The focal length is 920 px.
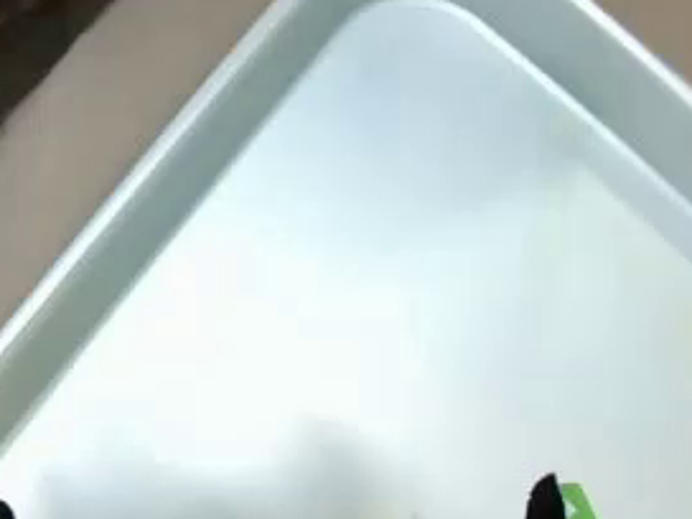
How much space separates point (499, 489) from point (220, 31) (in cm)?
15.6

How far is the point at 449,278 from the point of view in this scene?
0.268m

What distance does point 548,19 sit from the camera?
272 millimetres

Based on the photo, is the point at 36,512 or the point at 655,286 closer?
the point at 36,512

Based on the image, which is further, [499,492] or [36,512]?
[499,492]

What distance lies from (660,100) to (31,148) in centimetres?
18.8

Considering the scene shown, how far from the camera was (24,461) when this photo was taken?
23.0 centimetres

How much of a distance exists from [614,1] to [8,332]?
220mm

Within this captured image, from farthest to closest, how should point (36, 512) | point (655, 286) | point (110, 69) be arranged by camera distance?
point (655, 286) > point (110, 69) > point (36, 512)

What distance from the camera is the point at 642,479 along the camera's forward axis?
10.81 inches

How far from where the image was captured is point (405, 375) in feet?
0.855

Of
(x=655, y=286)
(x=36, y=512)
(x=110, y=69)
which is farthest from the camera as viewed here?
(x=655, y=286)

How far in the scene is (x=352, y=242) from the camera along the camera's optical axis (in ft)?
0.860

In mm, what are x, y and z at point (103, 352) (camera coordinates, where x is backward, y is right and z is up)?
(-239, -64, -25)

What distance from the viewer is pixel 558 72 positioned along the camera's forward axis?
0.283 m

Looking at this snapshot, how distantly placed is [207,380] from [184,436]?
16 millimetres

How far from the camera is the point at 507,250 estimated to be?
27.4 cm

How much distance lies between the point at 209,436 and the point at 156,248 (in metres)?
0.053

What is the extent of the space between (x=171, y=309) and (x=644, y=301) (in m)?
0.146

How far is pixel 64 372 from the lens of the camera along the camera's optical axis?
235 millimetres

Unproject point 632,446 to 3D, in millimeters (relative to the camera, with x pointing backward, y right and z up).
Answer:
(-275, 89, -57)

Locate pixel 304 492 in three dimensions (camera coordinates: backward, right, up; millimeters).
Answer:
(-249, -11, -64)
